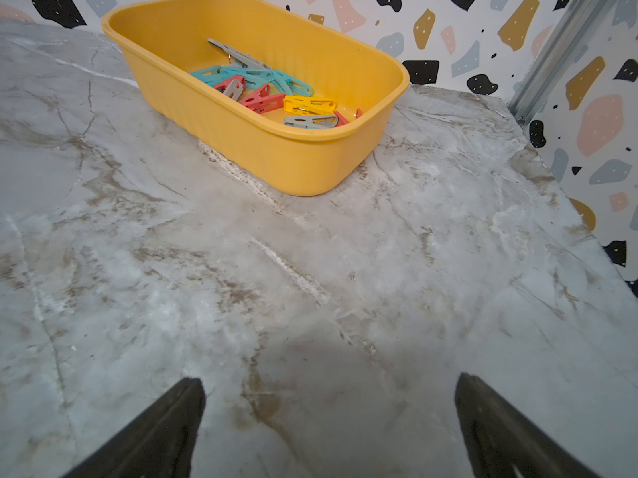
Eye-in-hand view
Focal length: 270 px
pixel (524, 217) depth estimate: 9.3 in.
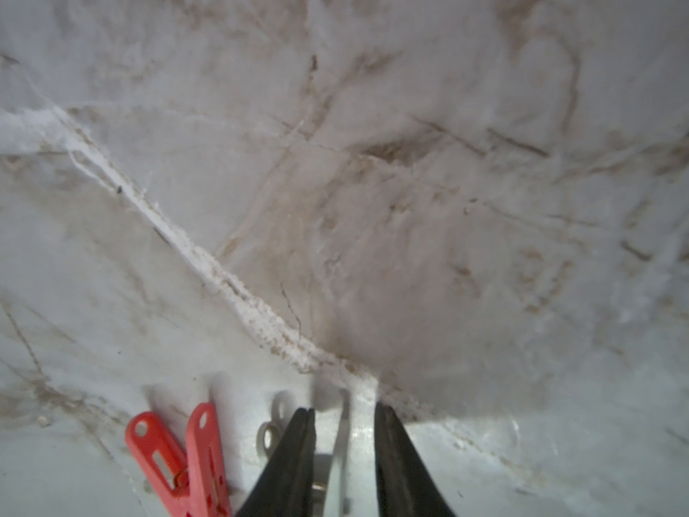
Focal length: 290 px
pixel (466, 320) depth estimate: 3.4 in.
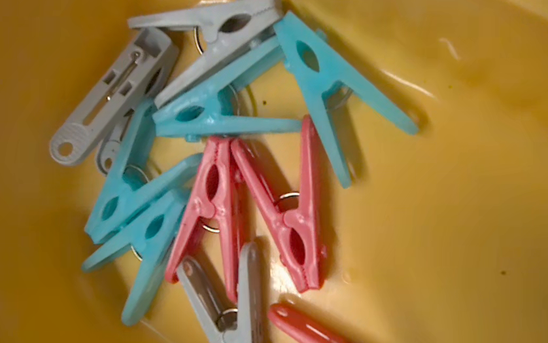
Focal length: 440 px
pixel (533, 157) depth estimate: 5.4 in.
